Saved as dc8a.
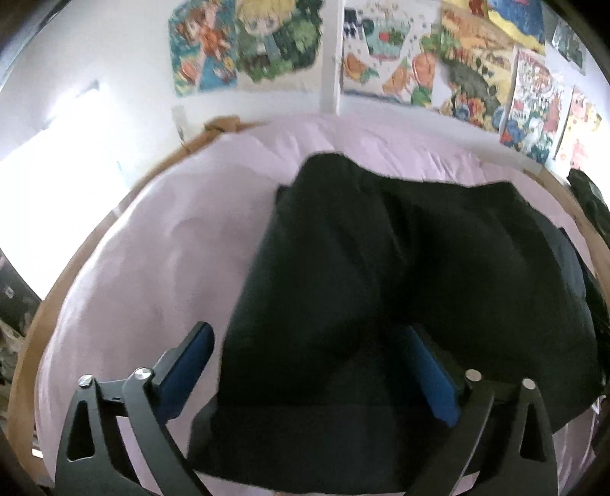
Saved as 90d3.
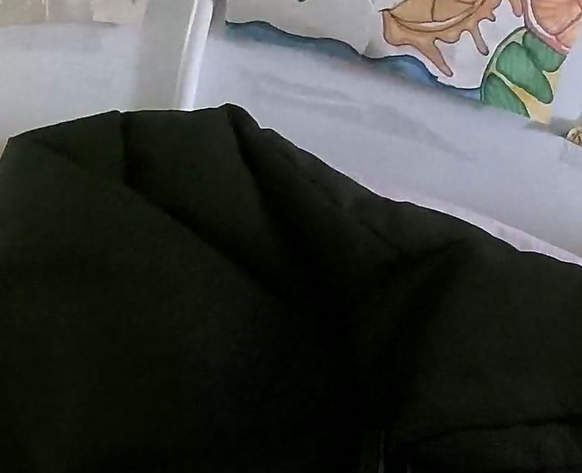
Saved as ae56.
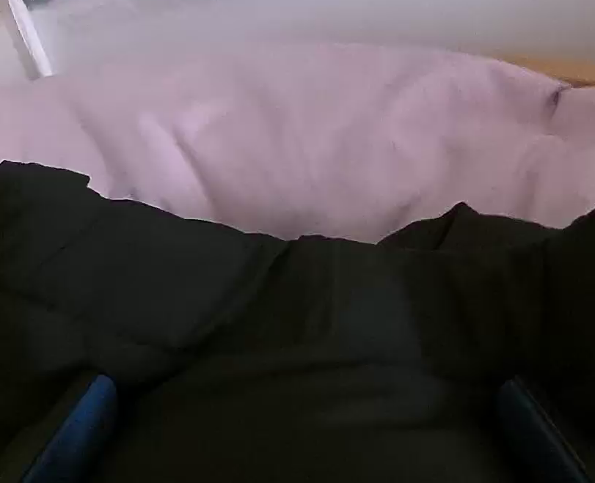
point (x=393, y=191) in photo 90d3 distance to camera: 339 millimetres.
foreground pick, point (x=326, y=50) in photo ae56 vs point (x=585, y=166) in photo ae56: Point (x=585, y=166) in photo ae56.
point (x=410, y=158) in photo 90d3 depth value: 325 millimetres.
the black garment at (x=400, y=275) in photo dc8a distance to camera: 137 millimetres.
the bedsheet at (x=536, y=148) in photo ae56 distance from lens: 170 millimetres.
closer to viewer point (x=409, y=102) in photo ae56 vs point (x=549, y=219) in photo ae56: Point (x=549, y=219) in photo ae56.
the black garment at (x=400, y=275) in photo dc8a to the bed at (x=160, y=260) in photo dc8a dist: 200 millimetres.
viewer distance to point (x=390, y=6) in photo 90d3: 259 millimetres.
